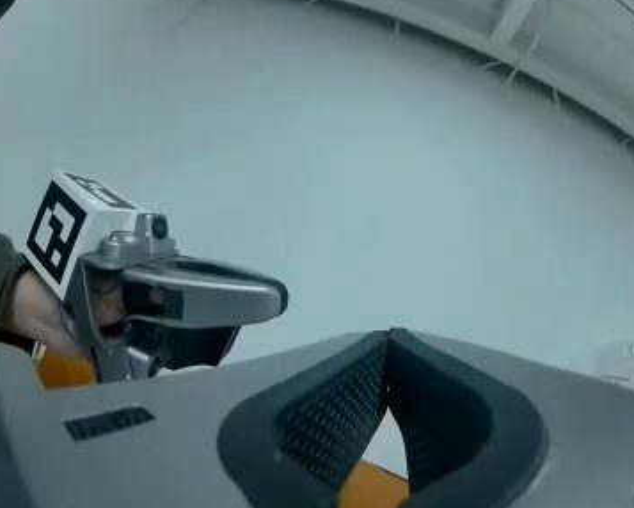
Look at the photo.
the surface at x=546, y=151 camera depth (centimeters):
103.1
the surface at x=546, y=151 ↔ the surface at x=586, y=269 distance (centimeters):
67.7
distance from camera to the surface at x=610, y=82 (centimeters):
80.9
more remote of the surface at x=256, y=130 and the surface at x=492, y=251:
surface at x=256, y=130
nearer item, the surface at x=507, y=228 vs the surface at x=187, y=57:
surface at x=507, y=228
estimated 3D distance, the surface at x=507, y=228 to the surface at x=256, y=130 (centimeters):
120.9
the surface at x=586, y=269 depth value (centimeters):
90.3
